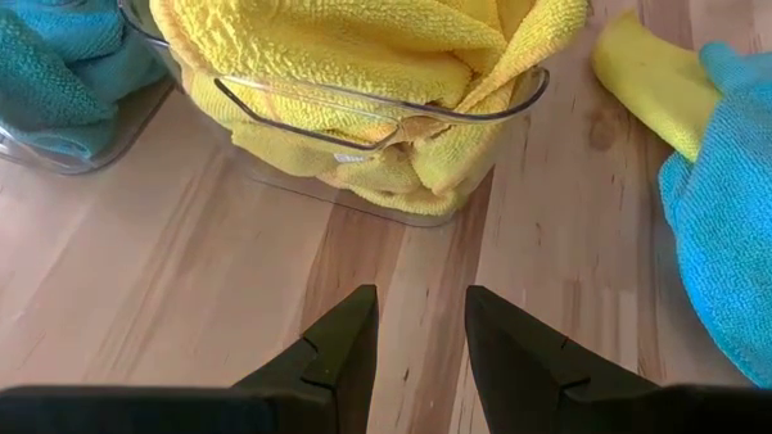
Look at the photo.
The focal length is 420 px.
The teal cloth at (x=728, y=193) left or right of gripper?
Options: left | right
right
For a robot that picked up the teal cloth at (x=728, y=193), which way would it carry it to reach the yellow towel at (x=424, y=52), left or right in the frame?
Options: left | right
left
As the frame is displayed, does the yellow towel at (x=424, y=52) sit down or up from the teal cloth at (x=728, y=193)?
Options: down | up
up
